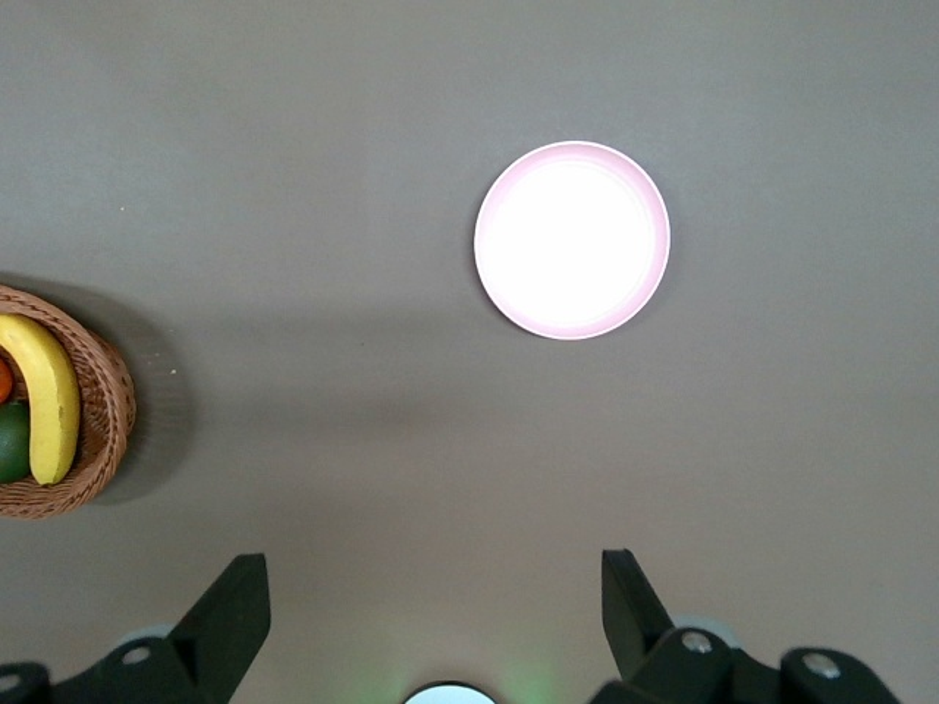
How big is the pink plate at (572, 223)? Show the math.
Physical size ≈ 19.7 cm
Opposite edges: (501, 310), (641, 170)
Apparent size = √((641 − 501)² + (310 − 170)²) = 198 px
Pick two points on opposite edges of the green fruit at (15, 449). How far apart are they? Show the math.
Physical size ≈ 8.5 cm
Opposite edges: (15, 402), (15, 480)
Apparent size = 480 − 402 = 78 px
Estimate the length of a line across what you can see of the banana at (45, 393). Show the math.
Physical size ≈ 17.2 cm
Opposite edges: (27, 317), (65, 473)
Apparent size = √((65 − 27)² + (473 − 317)²) = 161 px
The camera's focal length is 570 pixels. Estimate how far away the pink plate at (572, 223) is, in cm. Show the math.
Distance = focal length × physical size / apparent size = 570 × 19.7 / 198 = 56.7 cm
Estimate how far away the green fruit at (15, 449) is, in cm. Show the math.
Distance = focal length × physical size / apparent size = 570 × 8.5 / 78 = 62.1 cm
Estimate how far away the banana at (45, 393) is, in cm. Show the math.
Distance = focal length × physical size / apparent size = 570 × 17.2 / 161 = 60.9 cm
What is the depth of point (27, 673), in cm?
9.8
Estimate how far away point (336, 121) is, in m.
0.573
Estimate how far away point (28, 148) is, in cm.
58.2
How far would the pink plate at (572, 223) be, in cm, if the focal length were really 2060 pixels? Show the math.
Distance = focal length × physical size / apparent size = 2060 × 19.7 / 198 = 205.0 cm
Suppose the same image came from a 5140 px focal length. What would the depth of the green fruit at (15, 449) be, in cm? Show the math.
Distance = focal length × physical size / apparent size = 5140 × 8.5 / 78 = 560.1 cm
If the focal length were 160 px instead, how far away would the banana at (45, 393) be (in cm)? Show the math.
Distance = focal length × physical size / apparent size = 160 × 17.2 / 161 = 17.1 cm
